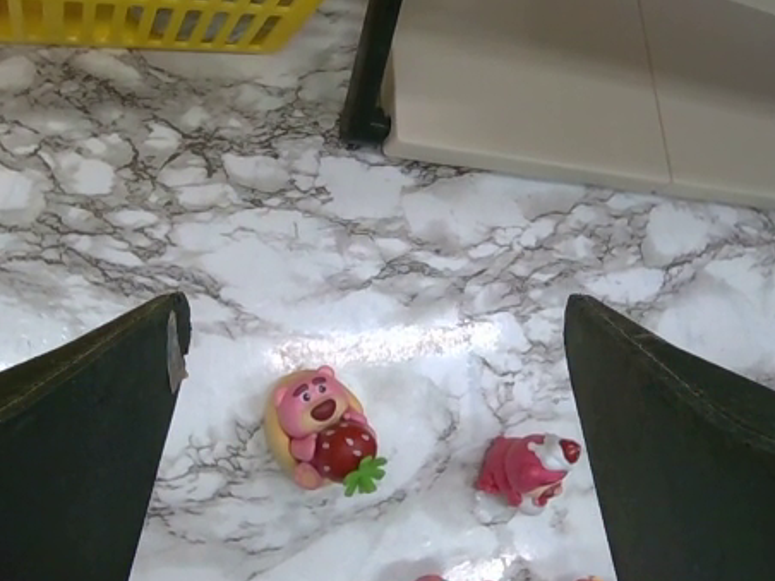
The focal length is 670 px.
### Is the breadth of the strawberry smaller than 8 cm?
yes

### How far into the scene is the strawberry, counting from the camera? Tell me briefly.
32.7 cm or so.

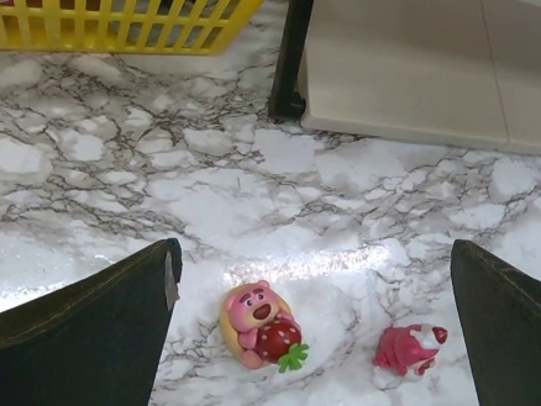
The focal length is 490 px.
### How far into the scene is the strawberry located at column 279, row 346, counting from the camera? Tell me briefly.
32.5 cm or so.

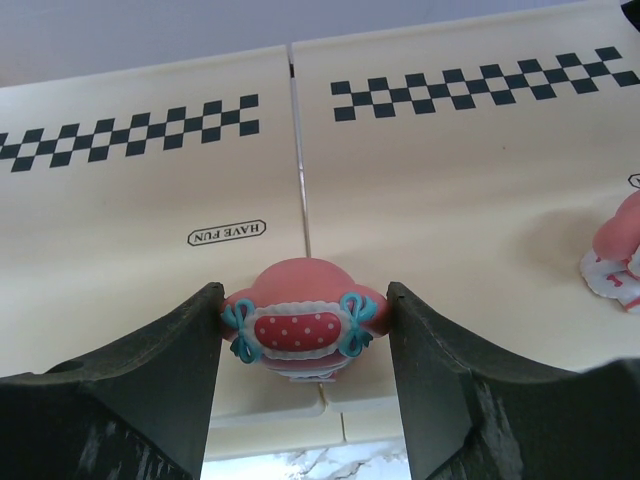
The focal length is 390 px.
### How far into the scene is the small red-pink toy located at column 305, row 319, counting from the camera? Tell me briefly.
11.7 cm or so.

